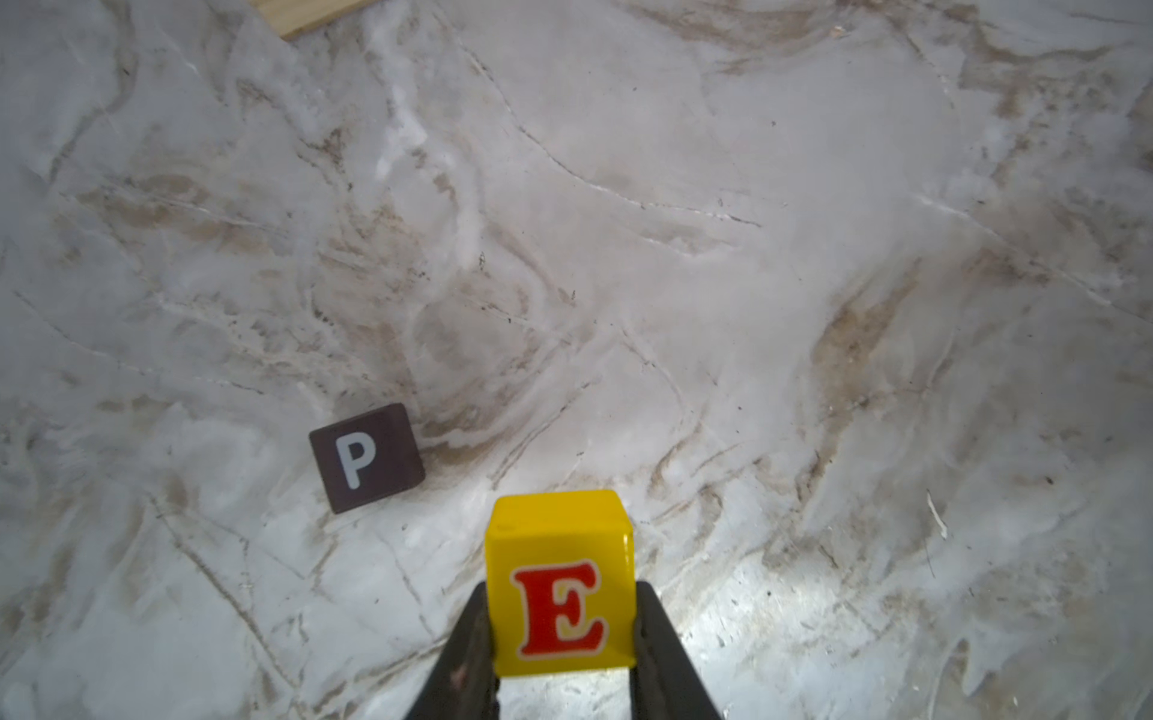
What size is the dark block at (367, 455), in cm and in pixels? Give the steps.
Physical size ≈ 2.8 cm
Endpoints: (354, 417), (382, 497)
Apparent size = √((382 − 354)² + (497 − 417)²) = 85 px
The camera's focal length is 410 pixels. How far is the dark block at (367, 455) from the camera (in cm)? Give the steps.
Depth = focal length × physical size / apparent size = 410 × 2.8 / 85 = 13.5 cm
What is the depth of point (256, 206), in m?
0.156
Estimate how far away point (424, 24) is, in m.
0.156
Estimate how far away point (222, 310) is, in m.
0.156
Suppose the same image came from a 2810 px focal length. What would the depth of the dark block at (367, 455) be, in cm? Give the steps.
Depth = focal length × physical size / apparent size = 2810 × 2.8 / 85 = 92.6 cm
